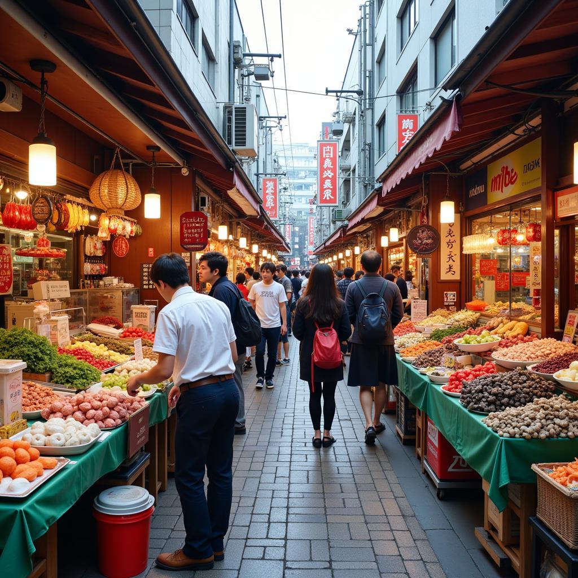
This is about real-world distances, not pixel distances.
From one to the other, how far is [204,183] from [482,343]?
6961 millimetres

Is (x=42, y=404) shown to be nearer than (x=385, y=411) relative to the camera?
Yes

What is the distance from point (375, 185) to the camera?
22.7 metres

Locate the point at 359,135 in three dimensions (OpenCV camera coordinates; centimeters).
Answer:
(380, -822, 2697)

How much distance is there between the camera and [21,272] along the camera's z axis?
290 inches

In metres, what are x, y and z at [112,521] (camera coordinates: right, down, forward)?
(-1.22, 1.61, 3.48)

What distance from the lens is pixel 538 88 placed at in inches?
221

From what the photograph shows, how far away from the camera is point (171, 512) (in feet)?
15.1

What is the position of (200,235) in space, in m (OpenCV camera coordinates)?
(-1.63, -0.98, 9.27)

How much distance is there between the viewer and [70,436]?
3.46 meters

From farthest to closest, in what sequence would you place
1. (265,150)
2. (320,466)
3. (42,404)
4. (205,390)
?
(265,150)
(320,466)
(42,404)
(205,390)

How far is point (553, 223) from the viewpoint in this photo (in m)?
6.02

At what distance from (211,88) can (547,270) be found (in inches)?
529

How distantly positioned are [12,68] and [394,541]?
5519mm

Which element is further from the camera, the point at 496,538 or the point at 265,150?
the point at 265,150

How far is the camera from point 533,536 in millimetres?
3238

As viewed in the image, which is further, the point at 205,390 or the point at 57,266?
the point at 57,266

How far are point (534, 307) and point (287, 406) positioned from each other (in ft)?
13.4

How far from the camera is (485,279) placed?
9344 mm

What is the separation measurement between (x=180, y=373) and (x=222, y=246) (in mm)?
12248

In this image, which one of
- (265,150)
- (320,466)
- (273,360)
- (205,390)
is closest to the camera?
(205,390)

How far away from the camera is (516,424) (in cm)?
363

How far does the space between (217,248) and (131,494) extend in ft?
37.8
